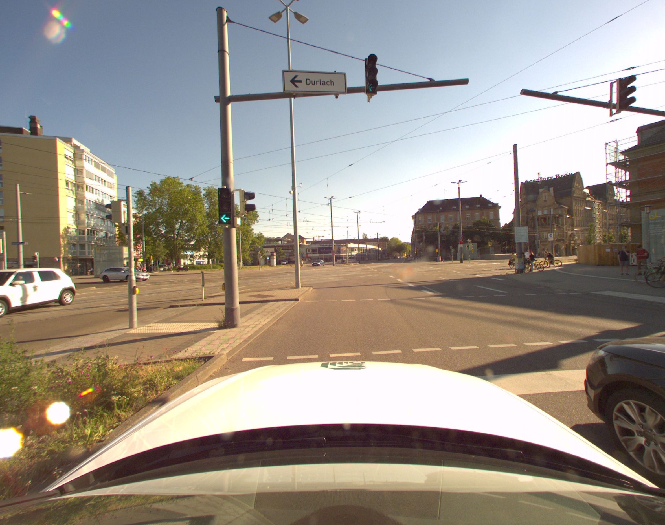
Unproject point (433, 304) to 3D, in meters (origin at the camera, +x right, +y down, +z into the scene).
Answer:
(3.39, 1.39, 9.09)

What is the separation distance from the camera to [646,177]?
2409 cm

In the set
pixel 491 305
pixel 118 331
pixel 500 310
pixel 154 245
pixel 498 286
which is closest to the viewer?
pixel 118 331

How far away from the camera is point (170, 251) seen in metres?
61.0

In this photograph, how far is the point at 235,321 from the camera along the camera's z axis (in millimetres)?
6369

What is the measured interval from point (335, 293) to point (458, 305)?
5385 mm

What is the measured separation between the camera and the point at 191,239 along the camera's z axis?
210 feet

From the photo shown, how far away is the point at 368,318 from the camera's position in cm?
711

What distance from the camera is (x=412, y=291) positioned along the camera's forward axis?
12777 millimetres

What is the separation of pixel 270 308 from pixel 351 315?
2702mm

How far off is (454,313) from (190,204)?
5743cm

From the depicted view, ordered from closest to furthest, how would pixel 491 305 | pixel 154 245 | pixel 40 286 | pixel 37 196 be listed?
pixel 491 305, pixel 40 286, pixel 37 196, pixel 154 245

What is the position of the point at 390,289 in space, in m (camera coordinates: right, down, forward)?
(3.00, 1.36, 14.04)

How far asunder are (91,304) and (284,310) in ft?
28.9

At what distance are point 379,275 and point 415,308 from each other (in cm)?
1512

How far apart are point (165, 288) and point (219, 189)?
50.2 feet

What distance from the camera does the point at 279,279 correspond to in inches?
878

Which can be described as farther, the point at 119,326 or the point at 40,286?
the point at 40,286

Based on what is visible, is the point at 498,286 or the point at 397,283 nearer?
the point at 498,286

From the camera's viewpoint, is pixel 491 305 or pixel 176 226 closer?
pixel 491 305

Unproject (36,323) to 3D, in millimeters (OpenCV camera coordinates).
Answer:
(-8348, 1709, 8000)

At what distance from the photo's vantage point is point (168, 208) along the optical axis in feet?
180

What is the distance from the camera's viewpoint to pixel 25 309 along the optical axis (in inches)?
409
